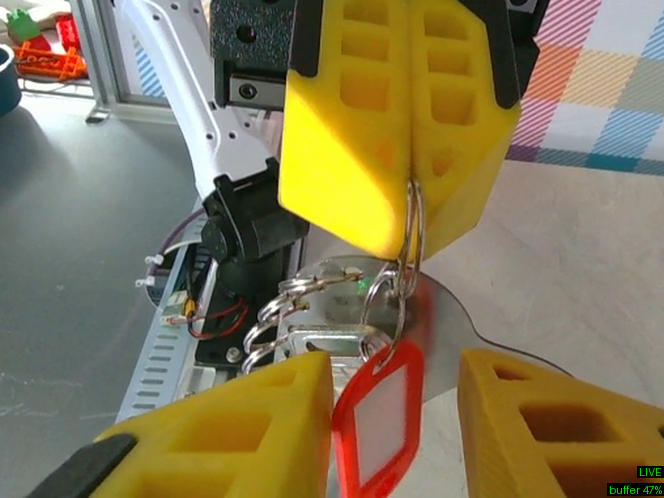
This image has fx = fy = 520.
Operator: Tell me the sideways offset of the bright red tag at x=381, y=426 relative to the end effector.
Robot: left by 3 millimetres
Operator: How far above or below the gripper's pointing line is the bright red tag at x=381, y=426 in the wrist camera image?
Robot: down by 19 millimetres
